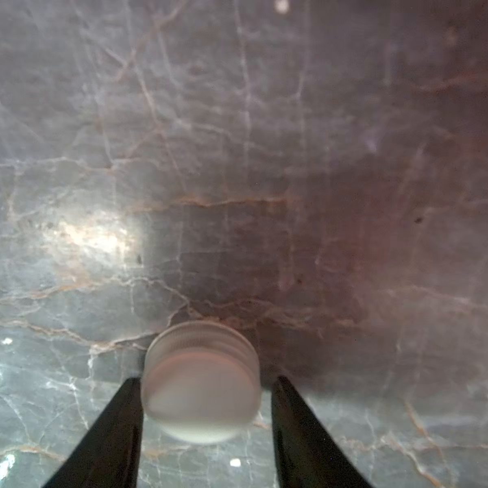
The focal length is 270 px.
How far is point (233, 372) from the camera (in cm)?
8.3
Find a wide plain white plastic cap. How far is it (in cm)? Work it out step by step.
Location: (201, 392)
Opposite edges: (142, 382), (259, 382)
Apparent size = 259 − 142 = 117 px
Real size ≈ 3.7 cm
Distance = focal length × real size / apparent size = 270 × 3.7 / 117 = 8.5 cm
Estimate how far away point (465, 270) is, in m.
0.081
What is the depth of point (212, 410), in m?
0.085
